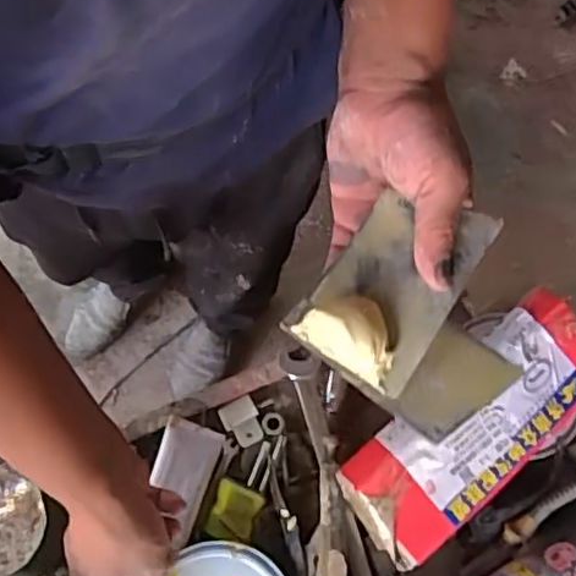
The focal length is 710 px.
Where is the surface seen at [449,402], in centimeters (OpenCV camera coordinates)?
(9.5, 6.7, 42.6)

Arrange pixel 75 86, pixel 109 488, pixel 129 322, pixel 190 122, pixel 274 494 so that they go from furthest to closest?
pixel 129 322 → pixel 274 494 → pixel 109 488 → pixel 190 122 → pixel 75 86

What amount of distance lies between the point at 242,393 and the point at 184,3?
44.2cm

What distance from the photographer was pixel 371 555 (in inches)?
26.23

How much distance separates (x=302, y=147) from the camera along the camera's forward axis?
68.3cm

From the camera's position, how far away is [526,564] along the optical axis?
629 mm

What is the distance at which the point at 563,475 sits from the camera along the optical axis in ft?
2.204

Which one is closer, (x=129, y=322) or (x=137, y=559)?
(x=137, y=559)

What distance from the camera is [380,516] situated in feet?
1.978

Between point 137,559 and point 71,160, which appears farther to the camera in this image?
point 137,559

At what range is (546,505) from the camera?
65.9 cm

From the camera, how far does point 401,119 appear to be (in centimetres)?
42.8

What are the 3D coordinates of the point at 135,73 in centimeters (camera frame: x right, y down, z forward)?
(-7.9, -11.0, 35.4)

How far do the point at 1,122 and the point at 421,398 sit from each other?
0.930 ft

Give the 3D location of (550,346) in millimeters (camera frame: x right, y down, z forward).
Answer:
(234, 52, 647)

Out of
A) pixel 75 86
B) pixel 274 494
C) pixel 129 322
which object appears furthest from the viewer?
pixel 129 322

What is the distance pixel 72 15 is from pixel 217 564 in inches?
19.50

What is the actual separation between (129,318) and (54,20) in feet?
3.816

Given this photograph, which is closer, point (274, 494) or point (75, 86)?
point (75, 86)

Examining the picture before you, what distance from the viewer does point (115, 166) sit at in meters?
0.454

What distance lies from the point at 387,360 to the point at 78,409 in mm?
218

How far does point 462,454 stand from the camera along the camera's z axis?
62.4 cm

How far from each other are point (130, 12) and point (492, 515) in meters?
0.543
